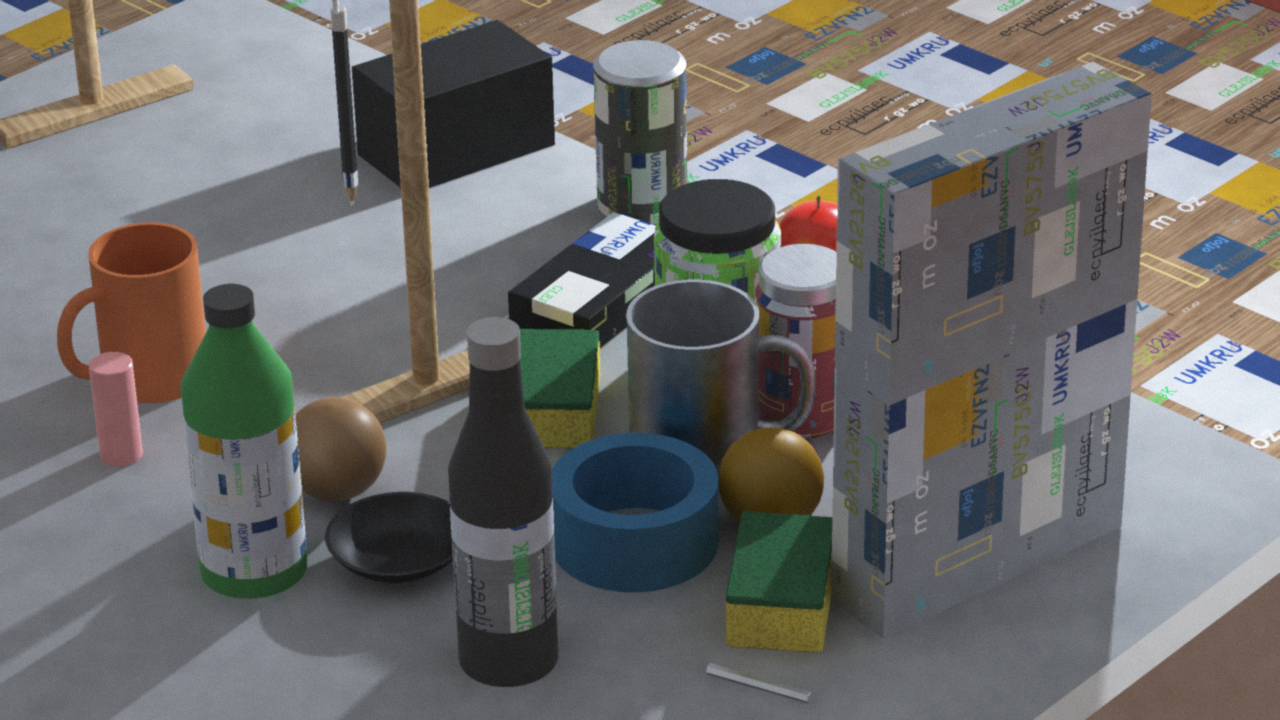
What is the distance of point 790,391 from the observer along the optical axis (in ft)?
7.42

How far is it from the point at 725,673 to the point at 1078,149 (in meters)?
0.37

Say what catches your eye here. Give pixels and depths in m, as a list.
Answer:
- bottle [243,454]: 2.091 m

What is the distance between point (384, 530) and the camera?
2.20m

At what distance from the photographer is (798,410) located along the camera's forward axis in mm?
2238

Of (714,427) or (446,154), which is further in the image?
(446,154)

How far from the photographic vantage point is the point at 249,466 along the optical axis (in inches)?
82.54

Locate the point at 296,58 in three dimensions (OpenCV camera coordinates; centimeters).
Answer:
(-27.2, -23.8, 275.3)

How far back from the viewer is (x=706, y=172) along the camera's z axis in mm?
3949

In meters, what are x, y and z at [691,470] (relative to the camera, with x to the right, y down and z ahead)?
(0.032, 0.069, 2.175)

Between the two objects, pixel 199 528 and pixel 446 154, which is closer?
pixel 199 528

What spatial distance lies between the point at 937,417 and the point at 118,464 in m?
0.56

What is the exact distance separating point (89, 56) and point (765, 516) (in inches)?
30.61

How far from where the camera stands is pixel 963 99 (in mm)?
4085

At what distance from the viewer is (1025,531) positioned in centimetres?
213.8

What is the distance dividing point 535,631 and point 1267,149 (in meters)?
2.11

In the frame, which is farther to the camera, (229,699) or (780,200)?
(780,200)

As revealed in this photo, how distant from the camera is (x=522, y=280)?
2.46 meters
